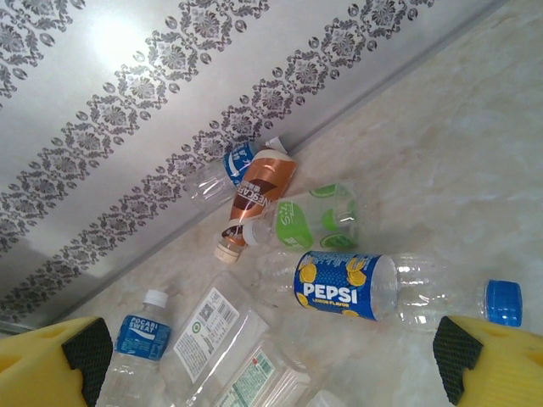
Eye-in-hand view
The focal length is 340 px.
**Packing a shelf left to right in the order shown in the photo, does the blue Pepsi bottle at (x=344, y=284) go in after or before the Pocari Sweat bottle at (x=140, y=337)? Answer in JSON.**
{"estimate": "after"}

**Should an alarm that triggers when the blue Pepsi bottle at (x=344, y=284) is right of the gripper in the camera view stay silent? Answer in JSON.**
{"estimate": "no"}

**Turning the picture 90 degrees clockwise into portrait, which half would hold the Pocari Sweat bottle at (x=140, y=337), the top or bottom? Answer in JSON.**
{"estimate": "top"}

